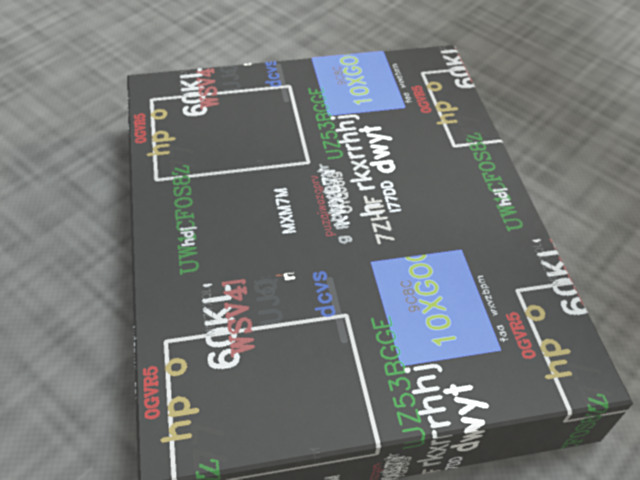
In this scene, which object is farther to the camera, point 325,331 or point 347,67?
point 347,67

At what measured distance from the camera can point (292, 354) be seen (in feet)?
0.558

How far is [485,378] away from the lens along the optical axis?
16.7cm

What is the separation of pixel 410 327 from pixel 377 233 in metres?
0.031

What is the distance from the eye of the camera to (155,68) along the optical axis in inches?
10.81

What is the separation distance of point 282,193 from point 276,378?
5.9 centimetres

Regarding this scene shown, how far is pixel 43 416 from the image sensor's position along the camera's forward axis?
18.4 cm

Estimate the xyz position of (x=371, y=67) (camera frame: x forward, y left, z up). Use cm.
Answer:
(24.0, -1.8, 5.9)

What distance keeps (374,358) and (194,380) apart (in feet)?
0.142

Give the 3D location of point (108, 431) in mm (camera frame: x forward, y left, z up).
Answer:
(182, 55, -50)

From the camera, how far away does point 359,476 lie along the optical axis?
0.169m

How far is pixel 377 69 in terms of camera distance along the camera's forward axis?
240 mm

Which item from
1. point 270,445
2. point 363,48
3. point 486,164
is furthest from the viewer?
point 363,48

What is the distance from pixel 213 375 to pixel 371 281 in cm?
4.8

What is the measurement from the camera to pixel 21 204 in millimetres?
229

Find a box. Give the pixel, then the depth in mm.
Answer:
(345, 278), 185 mm

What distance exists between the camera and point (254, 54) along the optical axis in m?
0.282

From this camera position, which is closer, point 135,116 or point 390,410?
point 390,410
